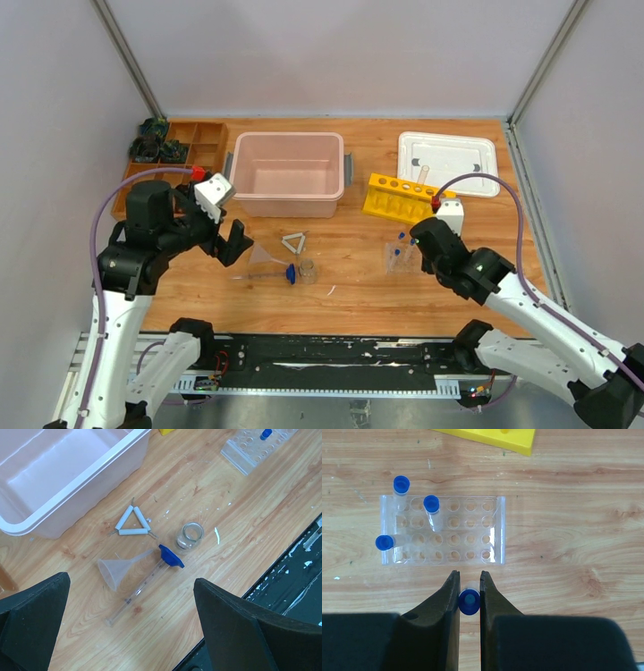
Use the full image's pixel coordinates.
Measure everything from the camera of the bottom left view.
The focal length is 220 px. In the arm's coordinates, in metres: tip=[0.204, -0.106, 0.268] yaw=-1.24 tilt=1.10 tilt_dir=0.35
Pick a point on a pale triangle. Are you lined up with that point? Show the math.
Pale triangle: pixel (132, 523)
Spot straight below the gripper: (136, 593)
Offset right in the picture ≈ -0.010 m
Offset up in the picture ≈ 0.134 m
Picture right, in the arm's axes = (cos(yaw), sin(yaw)) = (cos(-1.24), sin(-1.24)) = (0.325, -0.946)
Picture up, in the arm's axes = (-sin(yaw), cos(yaw)) = (0.946, 0.325)
Move = offset right · picture right + offset up · picture up = -0.010 · (0.325, -0.946) + 0.134 · (0.946, 0.325) = (0.124, 0.053) m
Target = tip + move = (0.204, -0.106) + (0.124, 0.053) = (0.328, -0.053) m
Distance to move = √(0.124² + 0.053²) = 0.135 m
Lined up (within 0.02 m)? 0.135 ≥ 0.02, so no
